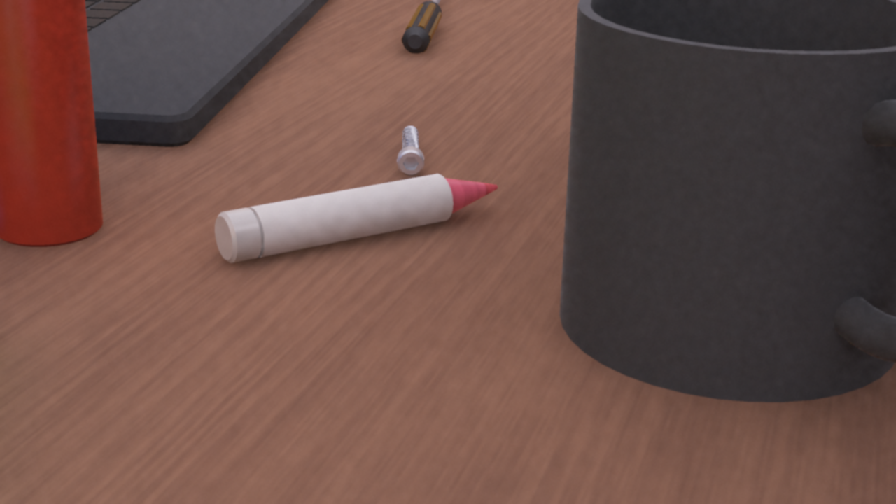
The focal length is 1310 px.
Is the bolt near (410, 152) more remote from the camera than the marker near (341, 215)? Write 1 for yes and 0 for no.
1
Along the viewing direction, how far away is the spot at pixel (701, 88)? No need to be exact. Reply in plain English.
Estimated at 0.28 m.
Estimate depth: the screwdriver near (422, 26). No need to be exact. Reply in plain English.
About 0.62 m.
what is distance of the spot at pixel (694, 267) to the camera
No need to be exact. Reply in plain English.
Depth: 0.30 m.
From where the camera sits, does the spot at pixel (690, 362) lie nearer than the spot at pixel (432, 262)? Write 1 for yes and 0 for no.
1
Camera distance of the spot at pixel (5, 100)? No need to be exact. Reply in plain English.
It's 0.37 m away.
